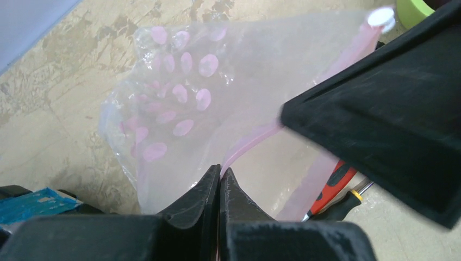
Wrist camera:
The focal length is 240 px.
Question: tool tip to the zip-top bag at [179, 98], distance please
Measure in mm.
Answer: 252 millimetres

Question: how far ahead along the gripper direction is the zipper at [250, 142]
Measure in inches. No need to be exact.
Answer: 5 inches

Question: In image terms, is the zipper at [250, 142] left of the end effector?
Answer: No

